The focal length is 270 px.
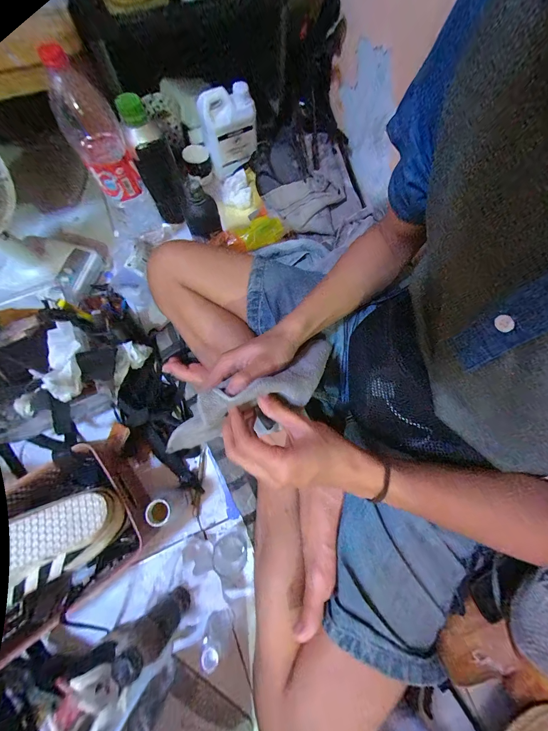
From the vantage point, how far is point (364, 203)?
25.62 inches

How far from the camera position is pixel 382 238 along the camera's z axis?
1.298ft

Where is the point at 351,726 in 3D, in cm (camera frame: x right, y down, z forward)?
(8.4, 38.8, 30.0)

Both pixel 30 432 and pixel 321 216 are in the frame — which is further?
pixel 321 216

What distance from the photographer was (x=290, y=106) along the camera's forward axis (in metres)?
0.682

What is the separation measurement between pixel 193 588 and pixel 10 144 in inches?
33.65

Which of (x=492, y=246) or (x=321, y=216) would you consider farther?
(x=321, y=216)

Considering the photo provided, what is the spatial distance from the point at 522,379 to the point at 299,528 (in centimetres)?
32.1

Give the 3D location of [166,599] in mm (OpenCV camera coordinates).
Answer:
(-161, 352, 420)

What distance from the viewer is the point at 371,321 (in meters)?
0.408

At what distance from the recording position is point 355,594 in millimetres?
334

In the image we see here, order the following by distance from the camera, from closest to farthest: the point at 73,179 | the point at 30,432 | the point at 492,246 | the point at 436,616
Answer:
the point at 492,246 < the point at 436,616 < the point at 30,432 < the point at 73,179

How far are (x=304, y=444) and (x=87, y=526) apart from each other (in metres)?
0.322

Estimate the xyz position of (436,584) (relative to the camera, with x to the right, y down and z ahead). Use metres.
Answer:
(0.201, 0.269, 0.335)

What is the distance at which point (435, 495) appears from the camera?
0.905ft

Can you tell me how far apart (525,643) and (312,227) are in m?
0.765

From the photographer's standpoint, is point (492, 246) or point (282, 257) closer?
point (492, 246)

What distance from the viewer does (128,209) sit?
554 millimetres

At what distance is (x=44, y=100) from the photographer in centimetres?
41.1

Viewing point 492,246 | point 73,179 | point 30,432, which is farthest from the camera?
point 73,179

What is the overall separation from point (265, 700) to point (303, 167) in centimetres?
96.9

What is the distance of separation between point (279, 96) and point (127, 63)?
0.345m

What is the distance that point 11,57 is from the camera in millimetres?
364
